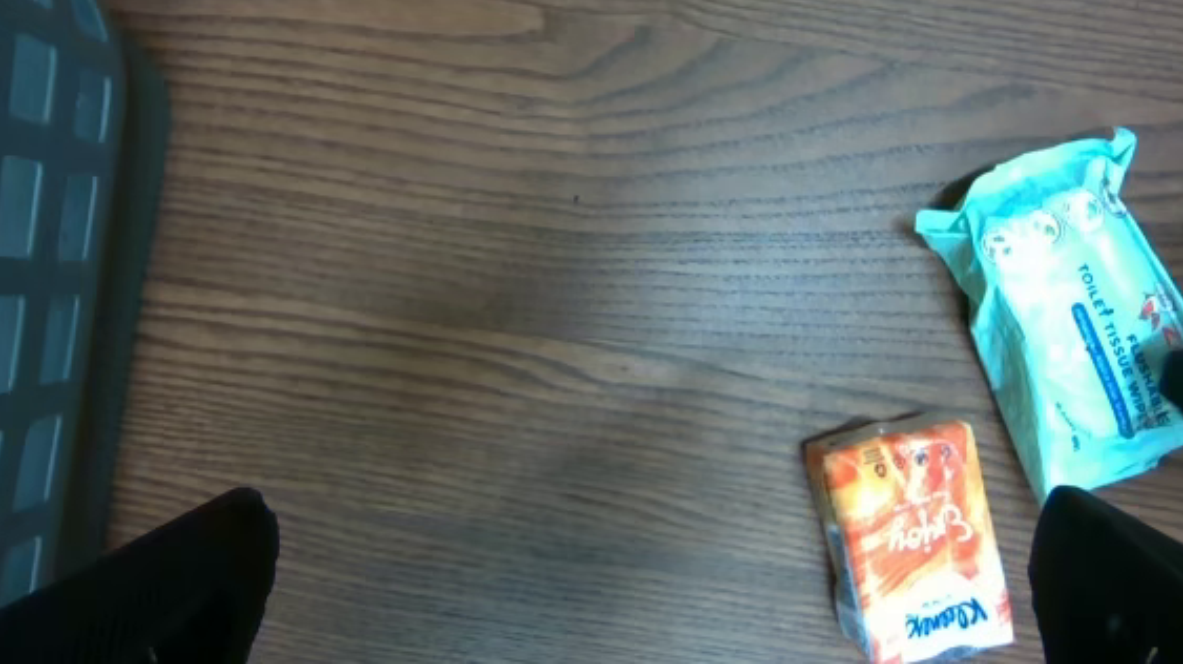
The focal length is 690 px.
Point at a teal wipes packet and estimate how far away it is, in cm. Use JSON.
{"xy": [1081, 309], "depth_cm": 22.6}
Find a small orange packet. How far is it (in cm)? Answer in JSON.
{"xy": [894, 471], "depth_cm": 22.3}
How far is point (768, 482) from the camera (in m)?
0.251
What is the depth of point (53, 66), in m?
0.183
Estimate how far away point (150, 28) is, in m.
0.253
